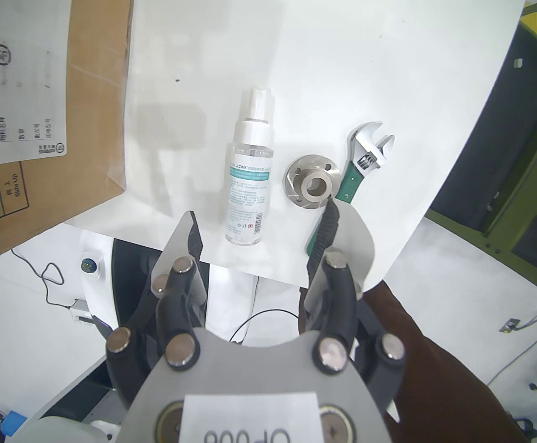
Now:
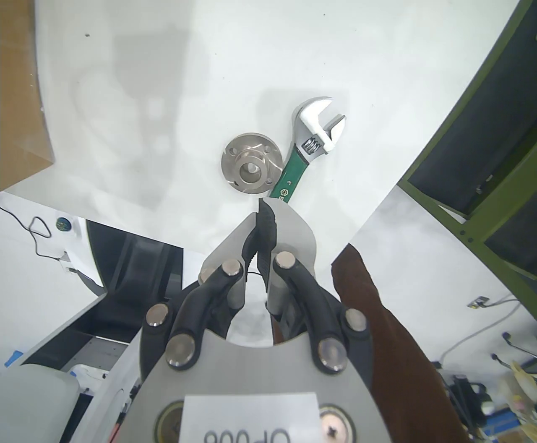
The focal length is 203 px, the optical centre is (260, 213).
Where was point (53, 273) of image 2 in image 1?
[61, 322]
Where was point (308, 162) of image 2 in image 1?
[363, 176]
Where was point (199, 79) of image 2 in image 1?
[271, 112]
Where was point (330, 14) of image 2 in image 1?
[377, 59]
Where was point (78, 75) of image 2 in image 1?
[164, 111]
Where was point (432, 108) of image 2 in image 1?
[461, 124]
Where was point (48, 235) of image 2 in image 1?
[61, 282]
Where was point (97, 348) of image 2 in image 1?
[114, 402]
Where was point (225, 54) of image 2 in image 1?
[293, 92]
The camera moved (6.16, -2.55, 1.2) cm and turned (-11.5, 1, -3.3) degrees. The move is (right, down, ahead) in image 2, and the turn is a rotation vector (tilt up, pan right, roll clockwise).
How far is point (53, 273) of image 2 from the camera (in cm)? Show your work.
Match in image 1: (61, 322)
Lens distortion: too large to triangulate
Estimated depth: about 127.7 cm
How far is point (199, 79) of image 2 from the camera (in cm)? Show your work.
Match in image 1: (271, 112)
Lens distortion: small
Without the rotation = (271, 112) rotated by (11.5, -1, 3.3) degrees = (277, 56)
Shift in x = 277 - 199 = 78 px
Pixels from centre = 277 - 260 = 17 px
Depth = (focal length * move right - pixels from centre * move ahead) / shift = (203 * 6.16 - 17 * 1.2) / 78 = (1250.48 - 20.4) / 78 = 1230.08 / 78 = 15.8 cm
